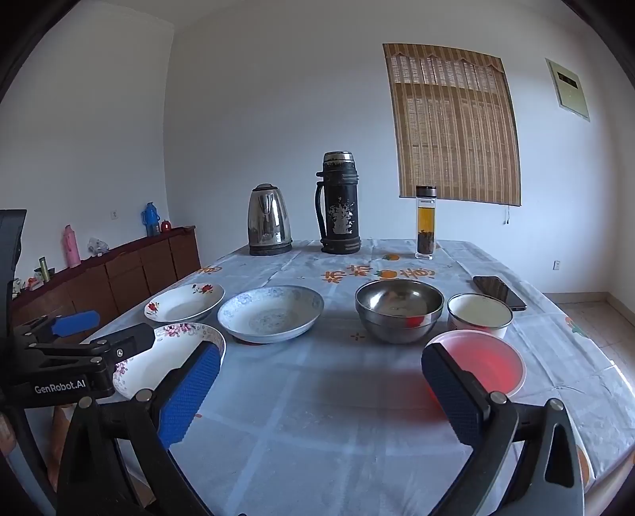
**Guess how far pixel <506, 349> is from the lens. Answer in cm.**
The camera sees pixel <506, 349> at a depth of 20.0 centimeters.

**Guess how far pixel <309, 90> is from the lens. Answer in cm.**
The camera sees pixel <309, 90> at a depth of 169.3 centimeters.

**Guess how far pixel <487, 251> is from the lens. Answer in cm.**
The camera sees pixel <487, 251> at a depth of 179.3 centimeters.

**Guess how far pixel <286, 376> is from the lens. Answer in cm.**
The camera sees pixel <286, 376> at a depth of 27.4 centimeters.

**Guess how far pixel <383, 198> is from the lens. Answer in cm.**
The camera sees pixel <383, 198> at a depth of 189.4 centimeters.

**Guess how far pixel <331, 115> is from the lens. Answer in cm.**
The camera sees pixel <331, 115> at a depth of 174.1 centimeters.

